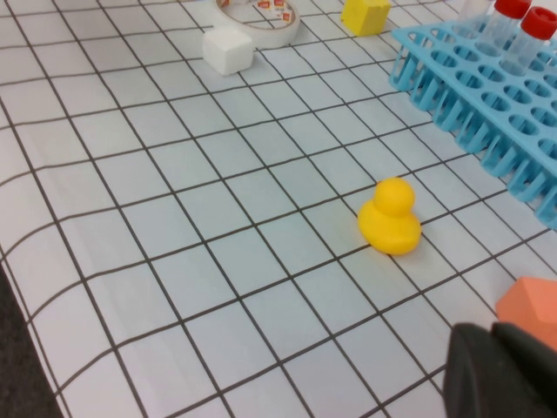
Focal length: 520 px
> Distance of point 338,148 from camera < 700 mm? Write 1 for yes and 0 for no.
1
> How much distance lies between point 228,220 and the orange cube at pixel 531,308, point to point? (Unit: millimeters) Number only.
206
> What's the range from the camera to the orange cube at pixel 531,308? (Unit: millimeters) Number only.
333
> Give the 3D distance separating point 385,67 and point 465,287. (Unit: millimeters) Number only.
275
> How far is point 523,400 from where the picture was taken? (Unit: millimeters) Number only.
82
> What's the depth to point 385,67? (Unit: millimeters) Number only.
562
